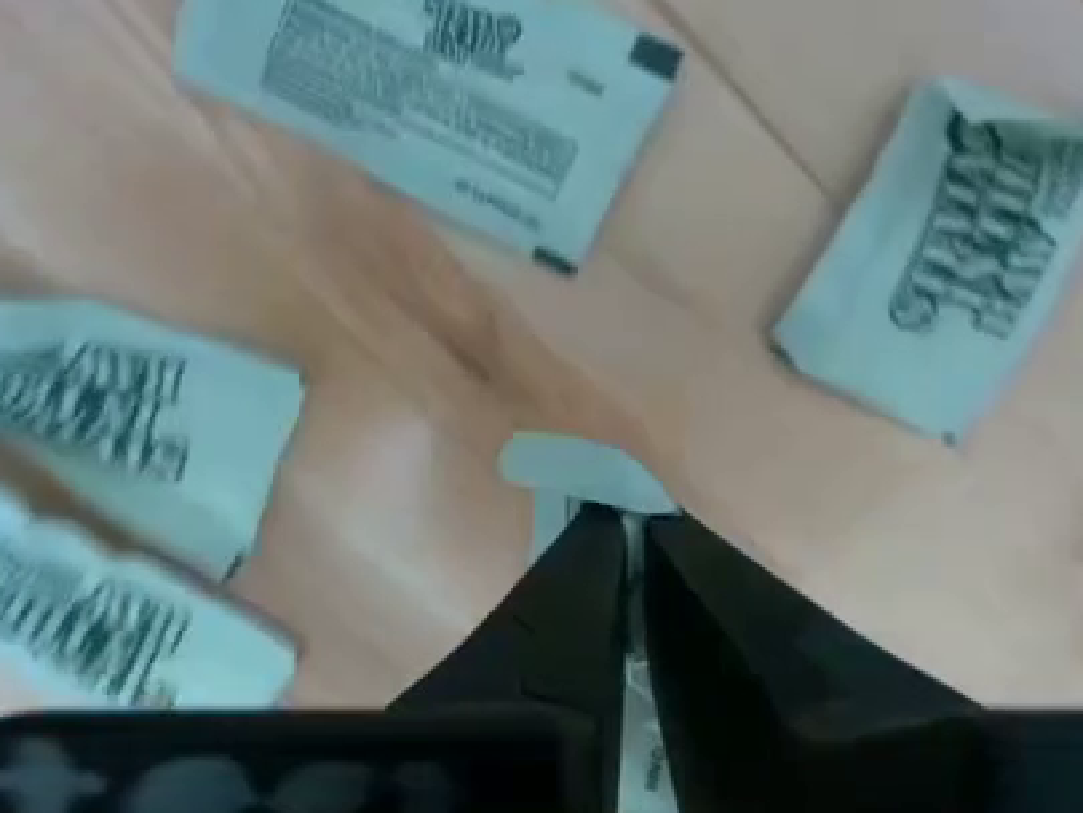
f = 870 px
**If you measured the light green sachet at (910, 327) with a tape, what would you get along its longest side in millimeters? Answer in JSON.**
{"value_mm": 48}

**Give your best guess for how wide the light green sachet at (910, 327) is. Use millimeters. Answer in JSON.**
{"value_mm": 34}

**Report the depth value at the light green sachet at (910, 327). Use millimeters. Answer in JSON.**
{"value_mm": 126}

